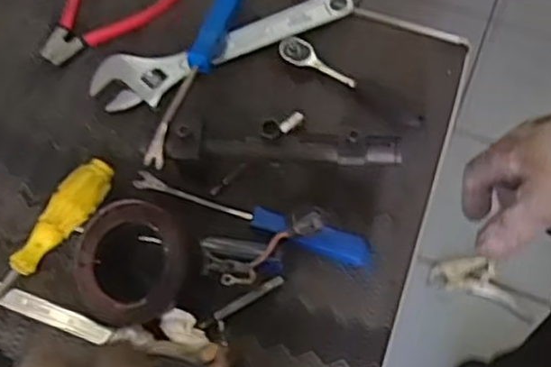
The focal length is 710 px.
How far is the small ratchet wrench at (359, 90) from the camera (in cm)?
63.1
